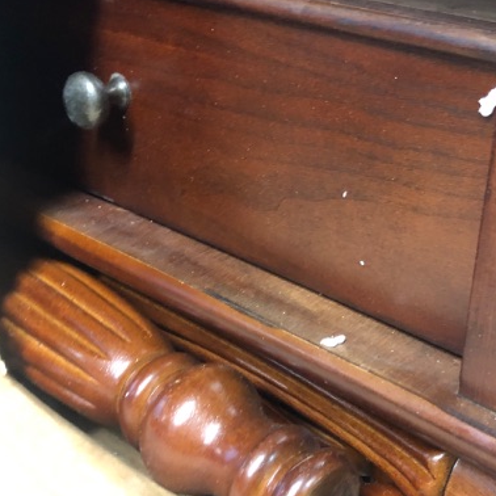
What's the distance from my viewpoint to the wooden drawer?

Depth: 721 millimeters.

